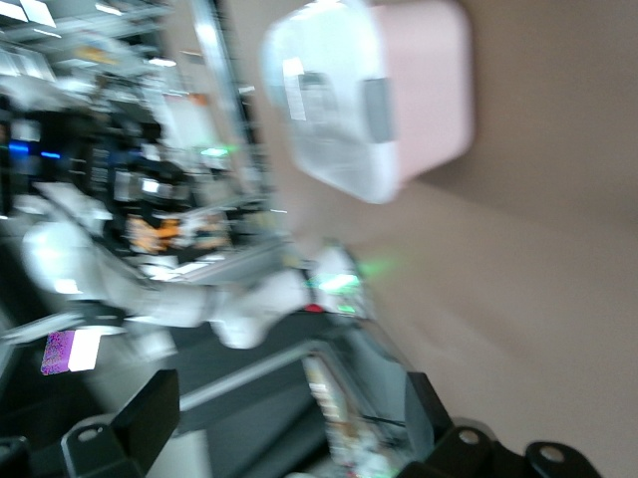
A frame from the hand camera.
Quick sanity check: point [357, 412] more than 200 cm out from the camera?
no
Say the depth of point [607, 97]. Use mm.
332 mm
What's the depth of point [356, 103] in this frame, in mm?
440 mm
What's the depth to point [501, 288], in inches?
21.5 in
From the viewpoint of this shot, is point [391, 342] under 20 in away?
no
